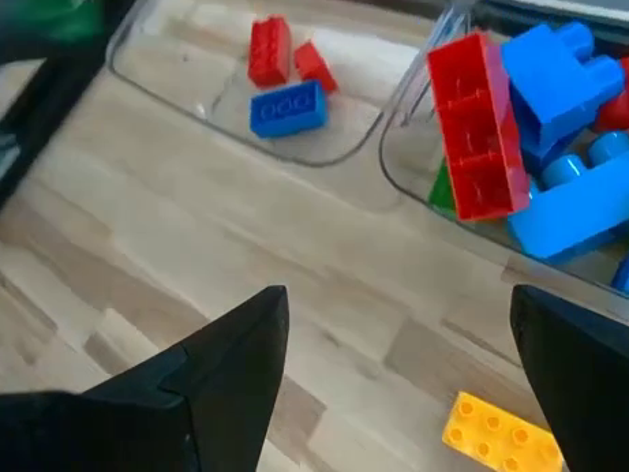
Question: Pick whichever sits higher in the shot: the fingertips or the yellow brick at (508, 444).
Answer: the fingertips

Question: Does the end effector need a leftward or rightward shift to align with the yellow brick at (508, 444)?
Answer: right

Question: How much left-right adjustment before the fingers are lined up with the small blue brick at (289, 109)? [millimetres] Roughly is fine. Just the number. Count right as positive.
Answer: -73

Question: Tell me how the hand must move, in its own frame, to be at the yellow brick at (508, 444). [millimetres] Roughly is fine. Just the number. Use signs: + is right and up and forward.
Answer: [73, -150, 98]

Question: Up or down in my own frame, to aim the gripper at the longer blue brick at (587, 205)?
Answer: down

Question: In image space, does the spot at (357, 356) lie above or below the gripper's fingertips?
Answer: below

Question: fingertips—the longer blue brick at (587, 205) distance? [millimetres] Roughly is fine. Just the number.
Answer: 200

